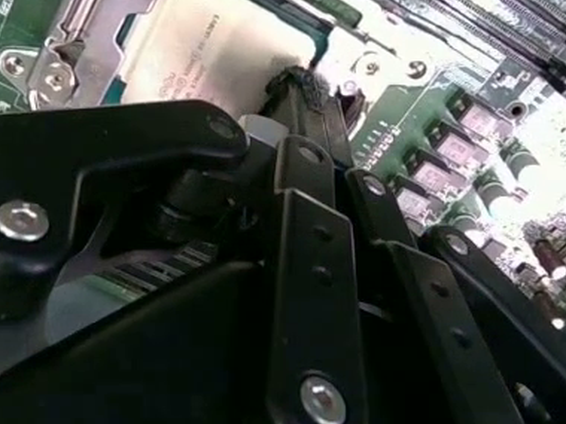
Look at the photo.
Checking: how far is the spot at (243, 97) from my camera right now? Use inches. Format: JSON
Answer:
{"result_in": 6.2}
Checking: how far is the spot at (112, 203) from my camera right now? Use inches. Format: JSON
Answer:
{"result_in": 3.9}
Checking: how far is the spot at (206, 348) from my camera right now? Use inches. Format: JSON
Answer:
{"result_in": 3.0}
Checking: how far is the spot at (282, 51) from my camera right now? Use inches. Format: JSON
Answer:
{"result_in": 5.8}
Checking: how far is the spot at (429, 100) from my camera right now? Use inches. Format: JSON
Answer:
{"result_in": 6.5}
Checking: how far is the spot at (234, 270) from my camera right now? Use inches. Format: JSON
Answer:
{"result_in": 3.5}
